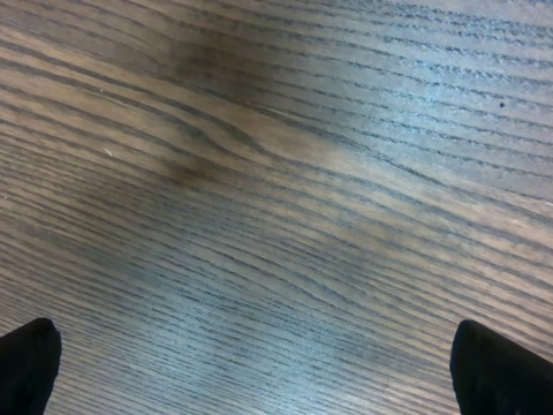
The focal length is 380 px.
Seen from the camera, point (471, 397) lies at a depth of 9 centimeters.
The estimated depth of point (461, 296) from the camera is 15 centimeters.
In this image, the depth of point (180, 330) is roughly 15 centimeters.
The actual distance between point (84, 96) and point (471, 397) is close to 15 centimeters.
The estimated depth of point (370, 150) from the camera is 14 centimeters.
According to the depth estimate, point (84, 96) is 13 centimeters from the camera.
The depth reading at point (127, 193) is 14 centimeters.
